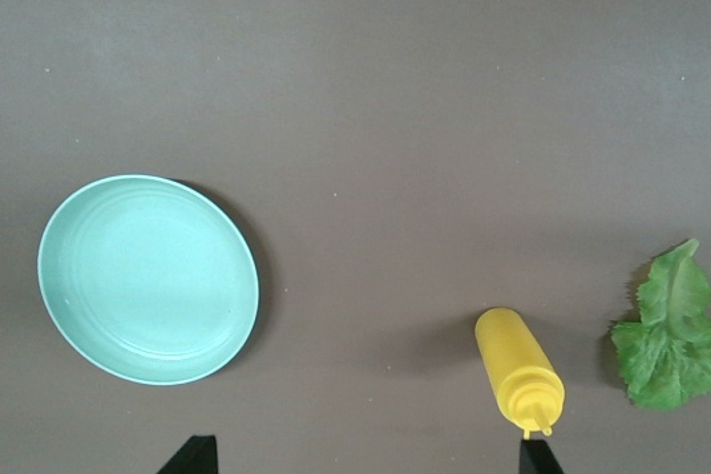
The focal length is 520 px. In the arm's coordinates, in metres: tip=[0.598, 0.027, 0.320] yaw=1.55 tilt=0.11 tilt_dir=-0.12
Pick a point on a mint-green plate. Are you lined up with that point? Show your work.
Mint-green plate: pixel (148, 280)
Spot straight below the gripper: (395, 250)
Offset right in the picture ≈ -0.233 m
Offset up in the picture ≈ -0.027 m
Picture right, in the arm's axes = (cos(yaw), sin(yaw)) = (cos(1.55), sin(1.55)) = (0.021, 1.000)
Picture up, in the arm's axes = (-sin(yaw), cos(yaw)) = (-1.000, 0.021)
Move = offset right × picture right + offset up × picture up = -0.233 × (0.021, 1.000) + (-0.027) × (-1.000, 0.021) = (0.022, -0.234) m
New position = tip + move = (0.598, 0.027) + (0.022, -0.234) = (0.620, -0.207) m
Distance to move = √(0.022² + (-0.234)²) = 0.235 m
Lined up (within 0.02 m)? 0.235 ≥ 0.02, so no
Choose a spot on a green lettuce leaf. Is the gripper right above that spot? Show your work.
Green lettuce leaf: pixel (674, 353)
Spot straight below the gripper: (395, 250)
Offset right in the picture ≈ 0.266 m
Offset up in the picture ≈ -0.103 m
Picture right, in the arm's axes = (cos(yaw), sin(yaw)) = (cos(1.55), sin(1.55)) = (0.021, 1.000)
Picture up, in the arm's axes = (-sin(yaw), cos(yaw)) = (-1.000, 0.021)
Move = offset right × picture right + offset up × picture up = 0.266 × (0.021, 1.000) + (-0.103) × (-1.000, 0.021) = (0.109, 0.264) m
New position = tip + move = (0.598, 0.027) + (0.109, 0.264) = (0.707, 0.291) m
Distance to move = √(0.109² + 0.264²) = 0.286 m
Lined up (within 0.02 m)? 0.286 ≥ 0.02, so no
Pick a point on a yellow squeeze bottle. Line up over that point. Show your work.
Yellow squeeze bottle: pixel (526, 384)
Spot straight below the gripper: (395, 250)
Offset right in the picture ≈ 0.091 m
Offset up in the picture ≈ -0.066 m
Picture right, in the arm's axes = (cos(yaw), sin(yaw)) = (cos(1.55), sin(1.55)) = (0.021, 1.000)
Picture up, in the arm's axes = (-sin(yaw), cos(yaw)) = (-1.000, 0.021)
Move = offset right × picture right + offset up × picture up = 0.091 × (0.021, 1.000) + (-0.066) × (-1.000, 0.021) = (0.068, 0.090) m
New position = tip + move = (0.598, 0.027) + (0.068, 0.090) = (0.666, 0.117) m
Distance to move = √(0.068² + 0.090²) = 0.113 m
Lined up before the move (within 0.02 m)? 0.113 ≥ 0.02, so no
